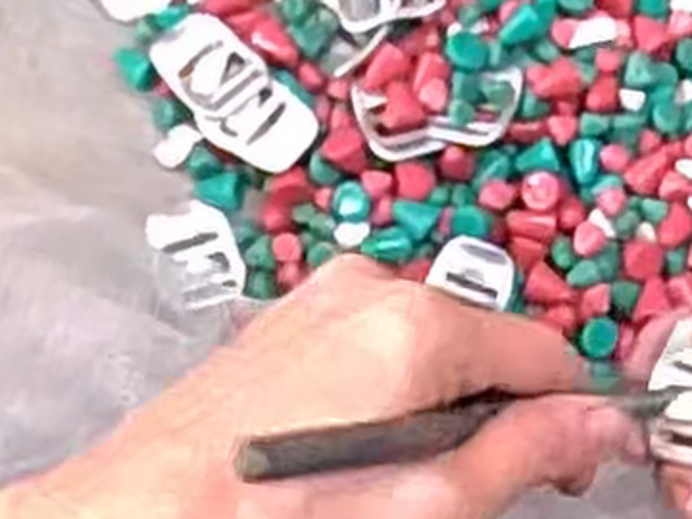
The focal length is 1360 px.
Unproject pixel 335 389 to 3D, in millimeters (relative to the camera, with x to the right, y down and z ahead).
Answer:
(-2, 28, 297)

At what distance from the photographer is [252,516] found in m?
0.29

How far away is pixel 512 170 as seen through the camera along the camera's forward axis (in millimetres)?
490

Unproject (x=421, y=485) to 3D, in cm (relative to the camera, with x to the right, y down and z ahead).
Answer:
(1.6, 4.8, 29.4)

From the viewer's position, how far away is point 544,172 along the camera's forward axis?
0.48 meters

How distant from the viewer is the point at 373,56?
0.49m

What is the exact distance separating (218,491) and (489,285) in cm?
19.9

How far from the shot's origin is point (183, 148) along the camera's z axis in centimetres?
51.2

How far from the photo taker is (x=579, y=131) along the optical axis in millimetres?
480

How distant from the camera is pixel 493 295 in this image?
47.1 centimetres

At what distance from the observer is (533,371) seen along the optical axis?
0.33 meters

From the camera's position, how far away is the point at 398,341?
30.0 cm

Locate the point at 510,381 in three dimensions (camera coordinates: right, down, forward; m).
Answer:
(0.039, 0.029, 0.322)
